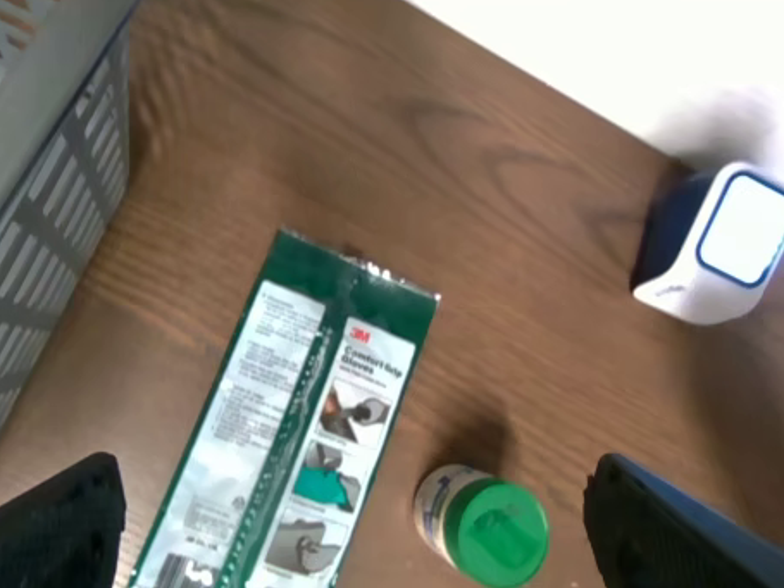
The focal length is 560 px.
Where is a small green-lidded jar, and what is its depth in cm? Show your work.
Location: (481, 523)
Opposite edges: (416, 493), (545, 558)
Size in the image = √((545 − 416)² + (558 − 493)²) = 144 px
Physical size ≈ 9.9 cm
Depth = focal length × physical size ÷ size in the image = 560 × 9.9 ÷ 144 = 38.5 cm
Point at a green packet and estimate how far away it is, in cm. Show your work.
Location: (274, 475)
Opposite edges: (204, 408), (372, 479)
Size in the image = √((372 − 204)² + (479 − 408)²) = 182 px
Physical size ≈ 13.3 cm
Depth = focal length × physical size ÷ size in the image = 560 × 13.3 ÷ 182 = 40.9 cm
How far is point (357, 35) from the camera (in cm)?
48.3
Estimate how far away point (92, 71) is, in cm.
15.4
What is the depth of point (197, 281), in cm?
41.6
